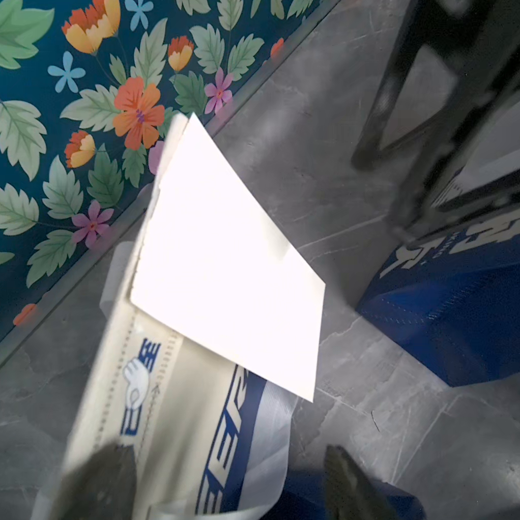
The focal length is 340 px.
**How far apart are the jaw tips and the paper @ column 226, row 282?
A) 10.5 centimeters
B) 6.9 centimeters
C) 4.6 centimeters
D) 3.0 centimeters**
B

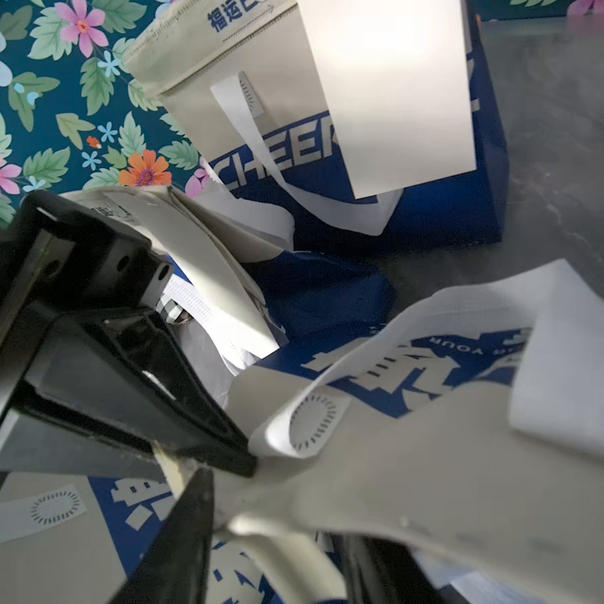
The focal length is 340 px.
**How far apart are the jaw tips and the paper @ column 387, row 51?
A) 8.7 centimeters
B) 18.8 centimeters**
B

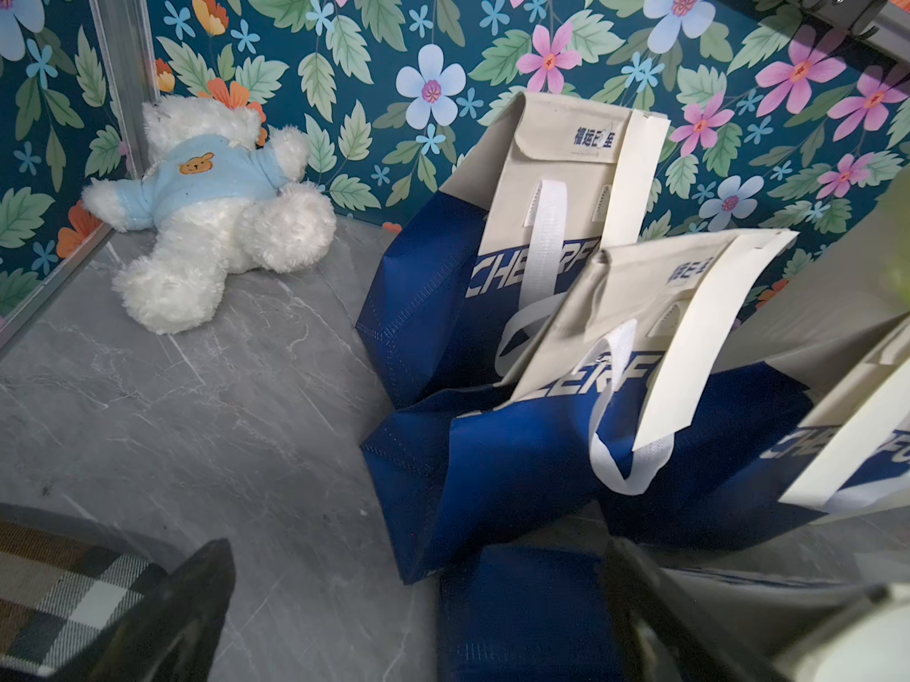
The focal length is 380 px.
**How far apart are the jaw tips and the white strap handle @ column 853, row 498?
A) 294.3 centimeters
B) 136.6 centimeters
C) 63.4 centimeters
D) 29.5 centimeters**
D

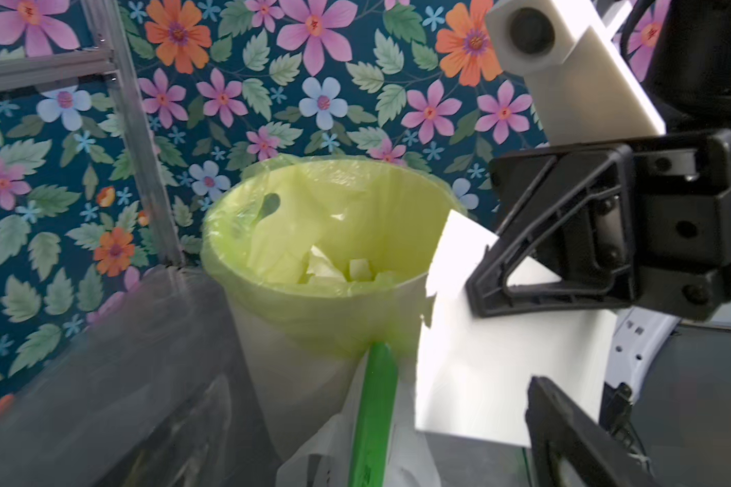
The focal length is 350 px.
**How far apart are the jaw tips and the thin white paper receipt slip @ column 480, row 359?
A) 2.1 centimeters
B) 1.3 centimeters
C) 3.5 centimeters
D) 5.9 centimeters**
D

